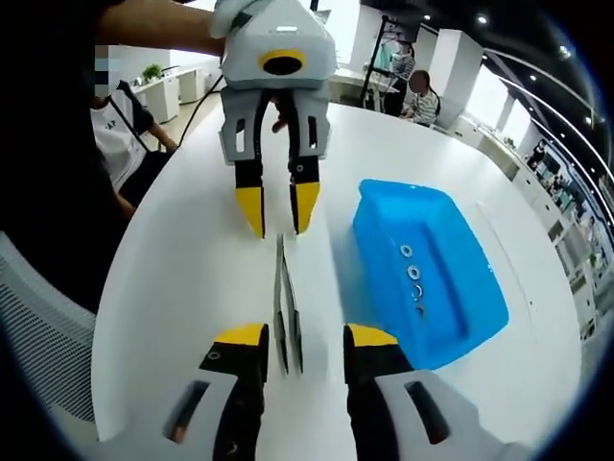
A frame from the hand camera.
how far past pixel (247, 316) is pixel (329, 177), depth-wise
12.7 cm
how far past pixel (169, 303) is pixel (452, 197), depth-wise
16.4 cm
how far past pixel (141, 217) is pixel (370, 168), depth-wise
11.7 cm
